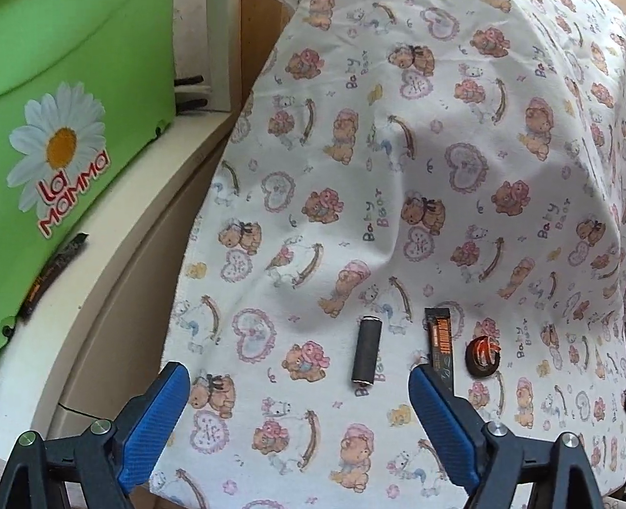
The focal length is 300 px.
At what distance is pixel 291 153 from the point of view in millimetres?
240

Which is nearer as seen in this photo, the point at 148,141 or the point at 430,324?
the point at 430,324

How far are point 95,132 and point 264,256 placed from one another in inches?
7.85

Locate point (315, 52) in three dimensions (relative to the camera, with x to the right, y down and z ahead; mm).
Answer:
(5, -179, 217)

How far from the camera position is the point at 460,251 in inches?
8.50

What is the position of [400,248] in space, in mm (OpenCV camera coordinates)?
(69, -6, 226)

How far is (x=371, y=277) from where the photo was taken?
21.4cm

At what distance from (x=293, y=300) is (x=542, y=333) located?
10.26 inches

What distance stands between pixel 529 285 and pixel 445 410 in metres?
0.216

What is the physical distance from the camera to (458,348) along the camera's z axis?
219 millimetres

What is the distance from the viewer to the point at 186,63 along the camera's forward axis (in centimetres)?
34.2

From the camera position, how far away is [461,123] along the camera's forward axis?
0.175m

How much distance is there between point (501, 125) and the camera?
0.553ft

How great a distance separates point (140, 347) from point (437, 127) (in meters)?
0.354

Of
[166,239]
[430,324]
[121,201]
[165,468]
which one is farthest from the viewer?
[166,239]

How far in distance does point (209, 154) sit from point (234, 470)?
1.120 feet

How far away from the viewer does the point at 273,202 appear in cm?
24.6

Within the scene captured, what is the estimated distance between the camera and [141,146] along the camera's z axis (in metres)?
0.285

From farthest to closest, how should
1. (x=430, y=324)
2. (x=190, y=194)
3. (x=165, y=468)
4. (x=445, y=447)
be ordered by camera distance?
(x=190, y=194)
(x=430, y=324)
(x=165, y=468)
(x=445, y=447)

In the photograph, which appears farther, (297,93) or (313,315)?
(297,93)

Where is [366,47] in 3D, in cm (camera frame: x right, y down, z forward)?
(4.7, -17.6, 20.3)

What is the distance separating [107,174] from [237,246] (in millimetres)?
164

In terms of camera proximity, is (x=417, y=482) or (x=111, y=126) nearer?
(x=417, y=482)
